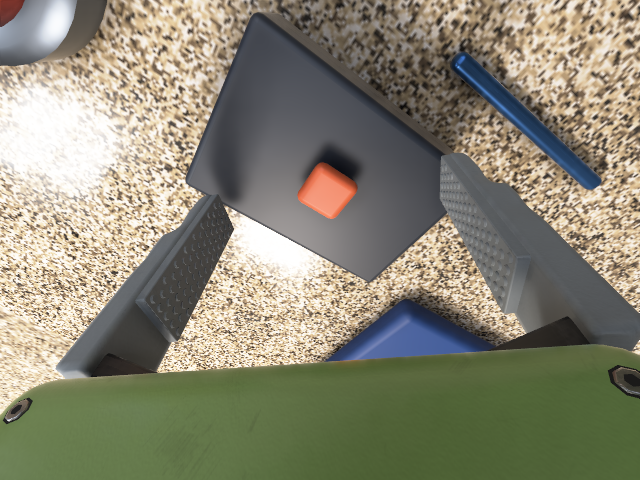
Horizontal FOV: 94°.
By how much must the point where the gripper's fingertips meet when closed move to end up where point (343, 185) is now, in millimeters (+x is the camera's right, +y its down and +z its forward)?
(8, -5, -2)

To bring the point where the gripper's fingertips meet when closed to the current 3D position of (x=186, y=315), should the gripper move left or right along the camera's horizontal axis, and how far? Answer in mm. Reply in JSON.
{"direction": "left", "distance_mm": 53}

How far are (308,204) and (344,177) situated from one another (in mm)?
22

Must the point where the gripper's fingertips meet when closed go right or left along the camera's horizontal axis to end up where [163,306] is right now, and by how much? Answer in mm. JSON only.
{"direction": "left", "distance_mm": 55}

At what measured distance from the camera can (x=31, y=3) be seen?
5.26 inches

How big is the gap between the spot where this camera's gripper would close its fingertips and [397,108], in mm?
68

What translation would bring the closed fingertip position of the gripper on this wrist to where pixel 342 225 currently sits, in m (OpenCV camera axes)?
(0.009, 0.013, 0.025)

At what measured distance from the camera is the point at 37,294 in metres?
0.299

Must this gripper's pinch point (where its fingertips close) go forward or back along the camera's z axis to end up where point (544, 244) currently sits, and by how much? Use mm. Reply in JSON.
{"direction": "back", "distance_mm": 70}

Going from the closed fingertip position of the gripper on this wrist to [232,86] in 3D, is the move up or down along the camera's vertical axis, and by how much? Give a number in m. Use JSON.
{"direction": "up", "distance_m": 0.046}

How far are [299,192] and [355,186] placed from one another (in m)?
0.028

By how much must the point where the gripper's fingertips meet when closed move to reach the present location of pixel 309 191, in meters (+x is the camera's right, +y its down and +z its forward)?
(-0.009, -0.002, 0.000)

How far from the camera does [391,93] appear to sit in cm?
17.3

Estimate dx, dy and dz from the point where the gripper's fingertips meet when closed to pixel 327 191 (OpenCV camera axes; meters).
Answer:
(0.000, -0.002, 0.000)

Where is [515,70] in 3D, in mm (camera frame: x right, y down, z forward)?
(107, -93, 163)

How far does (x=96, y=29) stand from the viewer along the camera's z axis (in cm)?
16.1

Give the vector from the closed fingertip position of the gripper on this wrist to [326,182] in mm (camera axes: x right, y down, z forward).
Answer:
(0, -6, -3)

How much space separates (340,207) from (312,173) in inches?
0.87

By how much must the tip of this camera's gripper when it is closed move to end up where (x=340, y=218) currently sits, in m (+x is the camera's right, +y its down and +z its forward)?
(0.008, 0.009, 0.023)

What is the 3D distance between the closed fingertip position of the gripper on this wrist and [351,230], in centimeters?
3.5
